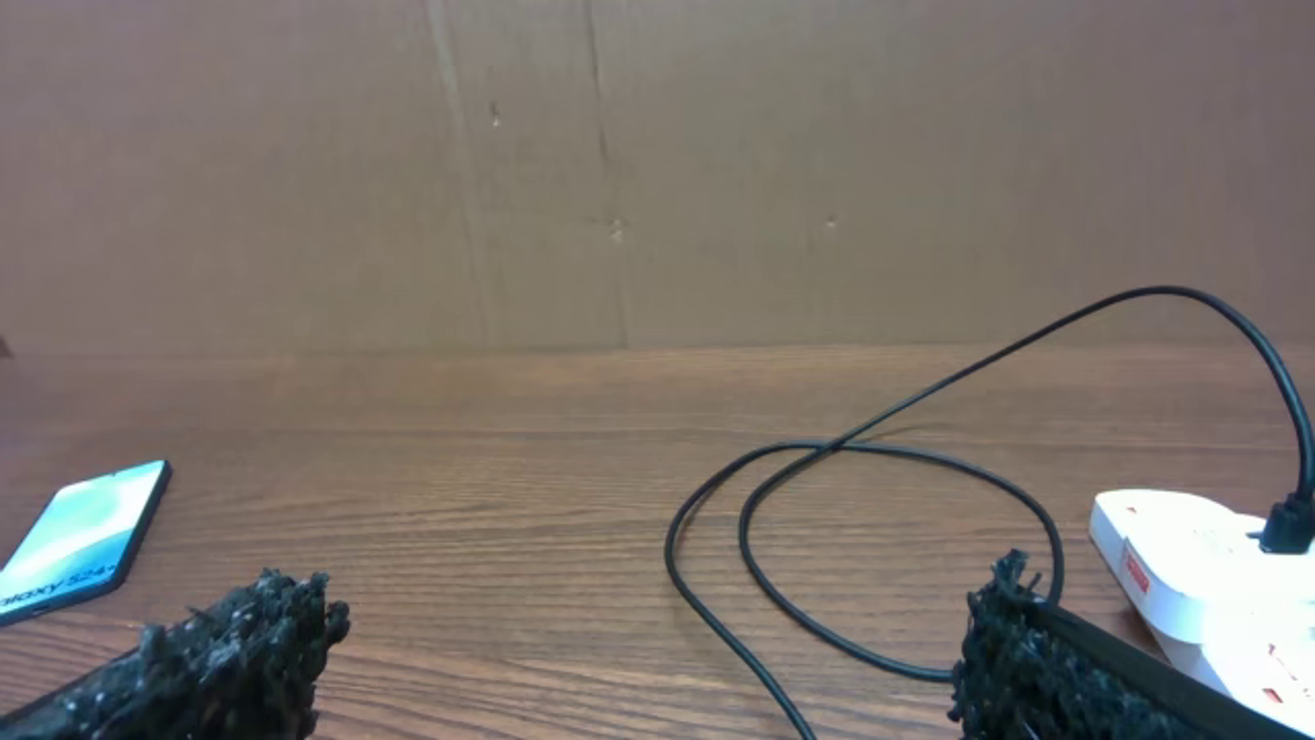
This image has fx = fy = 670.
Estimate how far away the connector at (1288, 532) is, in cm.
25.4
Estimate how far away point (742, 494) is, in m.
0.431
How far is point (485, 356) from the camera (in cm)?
68.7
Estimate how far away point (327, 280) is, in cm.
70.7
